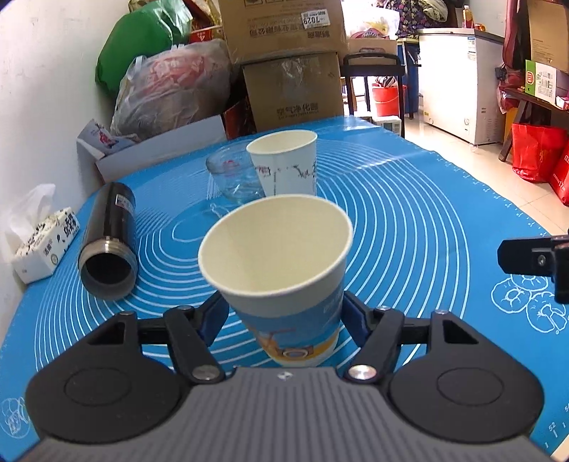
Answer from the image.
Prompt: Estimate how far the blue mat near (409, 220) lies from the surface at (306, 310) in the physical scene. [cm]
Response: 18.4

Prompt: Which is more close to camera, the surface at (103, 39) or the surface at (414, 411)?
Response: surface at (414, 411)

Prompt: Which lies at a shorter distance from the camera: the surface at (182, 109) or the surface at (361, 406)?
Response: surface at (361, 406)

